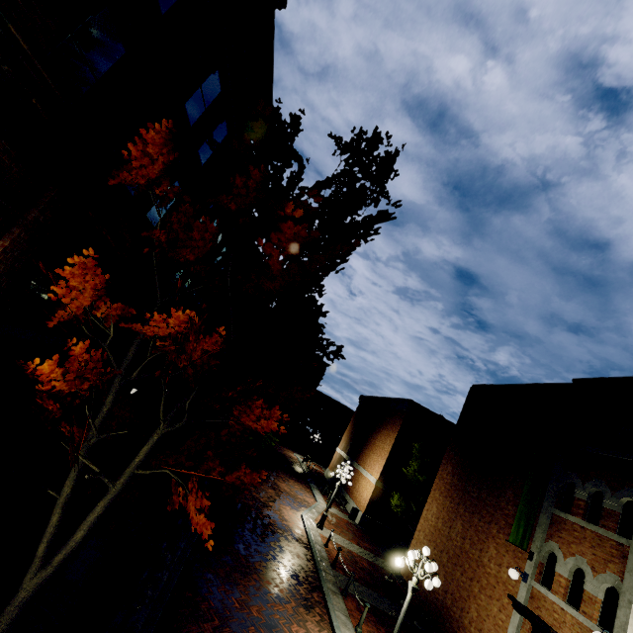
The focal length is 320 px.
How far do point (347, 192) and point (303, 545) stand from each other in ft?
54.2

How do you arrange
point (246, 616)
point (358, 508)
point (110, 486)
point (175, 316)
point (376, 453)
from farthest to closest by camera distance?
point (376, 453) → point (358, 508) → point (246, 616) → point (110, 486) → point (175, 316)

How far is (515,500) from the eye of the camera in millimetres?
13141

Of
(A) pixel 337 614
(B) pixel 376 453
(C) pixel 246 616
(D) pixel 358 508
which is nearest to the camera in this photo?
(C) pixel 246 616

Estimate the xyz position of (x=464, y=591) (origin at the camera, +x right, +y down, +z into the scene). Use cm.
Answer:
(614, 1144, 1314)

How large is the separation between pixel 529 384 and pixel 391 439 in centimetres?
1349

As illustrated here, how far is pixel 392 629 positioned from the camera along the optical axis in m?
12.1

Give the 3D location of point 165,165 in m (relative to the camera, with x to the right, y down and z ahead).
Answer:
(-2.39, -2.39, 5.02)

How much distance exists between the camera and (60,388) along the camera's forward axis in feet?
16.0

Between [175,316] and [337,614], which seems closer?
[175,316]

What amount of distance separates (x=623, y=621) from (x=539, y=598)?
8.84 feet

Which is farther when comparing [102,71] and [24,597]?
[102,71]

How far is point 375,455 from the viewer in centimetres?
2781

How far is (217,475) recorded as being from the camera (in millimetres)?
6188

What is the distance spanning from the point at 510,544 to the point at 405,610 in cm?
587

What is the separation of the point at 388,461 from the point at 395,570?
8952 millimetres

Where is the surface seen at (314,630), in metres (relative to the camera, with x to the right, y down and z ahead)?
(-0.08, 9.77, 9.85)

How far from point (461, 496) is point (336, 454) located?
2357 cm

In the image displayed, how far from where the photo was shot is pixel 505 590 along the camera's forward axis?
11.6m

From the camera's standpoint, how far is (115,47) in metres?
6.33

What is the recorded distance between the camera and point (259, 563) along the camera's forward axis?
11.9 m

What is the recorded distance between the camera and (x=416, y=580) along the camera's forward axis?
9.49 m

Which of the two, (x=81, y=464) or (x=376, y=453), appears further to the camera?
(x=376, y=453)
